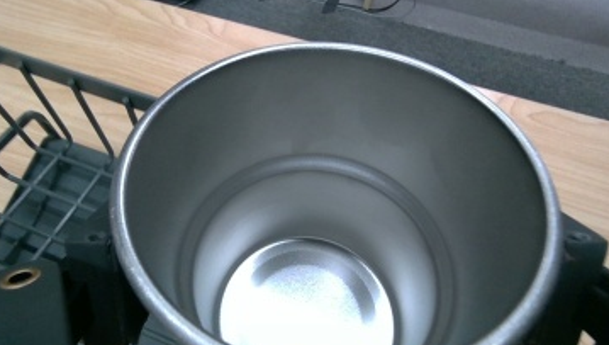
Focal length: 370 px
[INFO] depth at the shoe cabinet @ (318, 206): not visible
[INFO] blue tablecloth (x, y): not in this picture
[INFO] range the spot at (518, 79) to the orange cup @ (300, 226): can't see any orange cup
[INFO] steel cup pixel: (336, 218)
